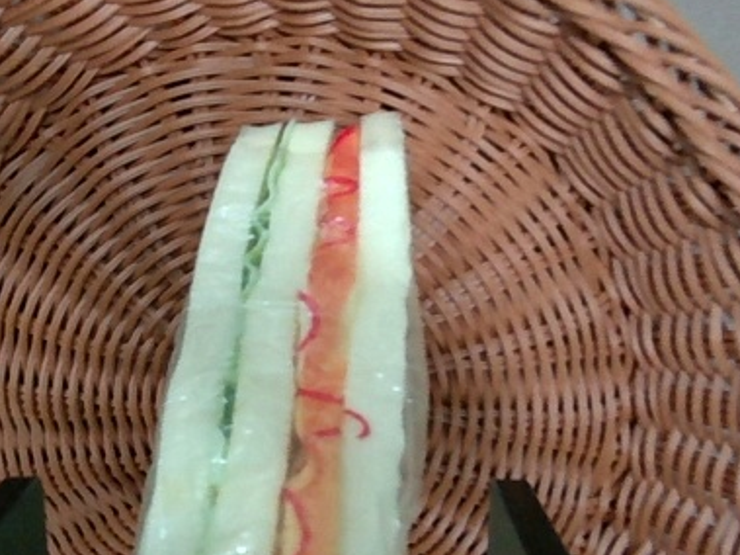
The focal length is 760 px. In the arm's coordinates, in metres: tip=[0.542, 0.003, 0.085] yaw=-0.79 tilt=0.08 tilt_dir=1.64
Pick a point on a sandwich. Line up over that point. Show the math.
Sandwich: pixel (286, 417)
Going straight down, the gripper lands at: (273, 491)
Error right in the picture ≈ 0.005 m
Error up in the picture ≈ 0.021 m
Picture right, in the arm's axes = (cos(yaw), sin(yaw)) = (cos(-0.79), sin(-0.79)) = (0.704, -0.710)
Picture up, in the arm's axes = (-sin(yaw), cos(yaw)) = (0.710, 0.704)
Move = error right × picture right + error up × picture up = 0.005 × (0.704, -0.710) + 0.021 × (0.710, 0.704) = (0.018, 0.011) m
Goal = tip + move = (0.542, 0.003) + (0.018, 0.011) = (0.560, 0.014) m
Distance to move = √(0.018² + 0.011²) = 0.021 m
Lined up before the move (within 0.02 m)? 0.021 ≥ 0.02, so no
